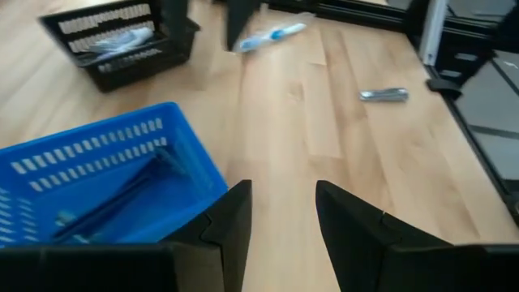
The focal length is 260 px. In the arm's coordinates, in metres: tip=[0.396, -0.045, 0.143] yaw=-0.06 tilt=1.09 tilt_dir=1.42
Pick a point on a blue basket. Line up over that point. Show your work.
Blue basket: pixel (67, 169)
Going straight down, the gripper lands at: (246, 288)
Offset right in the image ≈ -0.167 m
Offset up in the image ≈ 0.083 m
Image right, in the arm's axes = (cos(yaw), sin(yaw)) = (cos(-0.06), sin(-0.06)) = (0.998, -0.060)
Image up, in the arm's axes = (-sin(yaw), cos(yaw)) = (0.060, 0.998)
Move = offset right · image right + offset up · image up = -0.167 · (0.998, -0.060) + 0.083 · (0.060, 0.998) = (-0.162, 0.093) m
Target = tip + move = (0.396, -0.045) + (-0.162, 0.093) = (0.234, 0.048) m
Distance to move = √((-0.162)² + 0.093²) = 0.187 m
Lined up to begin with (within 0.02 m)? 0.187 ≥ 0.02, so no
